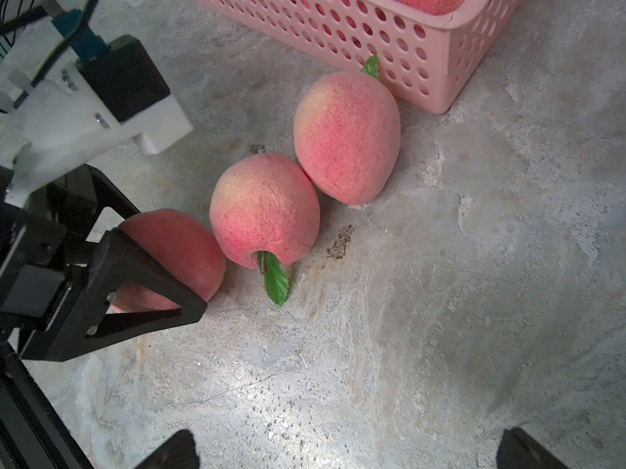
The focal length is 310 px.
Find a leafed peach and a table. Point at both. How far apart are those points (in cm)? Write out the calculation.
Leafed peach: pixel (264, 207), depth ~ 18.9 cm
Table: pixel (562, 283), depth ~ 19.4 cm
Difference across the image ~ 19.0 cm
Depth difference = 19.4 - 18.9 = 0.5 cm
Straight-line distance = sqrt(difference across the image**2 + depth difference**2) = sqrt(19.0**2 + 0.5**2) = 19.0 cm
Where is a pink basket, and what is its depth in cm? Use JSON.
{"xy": [427, 95], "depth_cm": 22.4}
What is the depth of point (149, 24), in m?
0.368
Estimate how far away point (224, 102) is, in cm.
30.6
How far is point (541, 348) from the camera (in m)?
0.190
